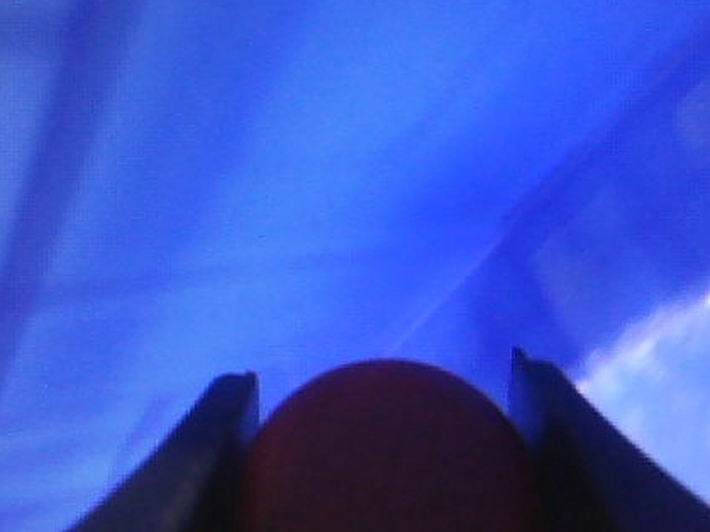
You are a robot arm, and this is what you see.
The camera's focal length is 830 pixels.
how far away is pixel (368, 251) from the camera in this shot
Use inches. Maybe 8.1 inches.
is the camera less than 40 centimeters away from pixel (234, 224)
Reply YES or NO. YES.
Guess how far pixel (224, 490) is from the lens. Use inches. The camera is 3.7 inches from pixel (224, 490).
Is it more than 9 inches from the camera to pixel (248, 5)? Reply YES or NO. NO.
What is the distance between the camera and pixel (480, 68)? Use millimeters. Estimated at 155 millimeters.
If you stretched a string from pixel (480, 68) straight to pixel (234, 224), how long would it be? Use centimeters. That's roughly 5.9 centimeters.
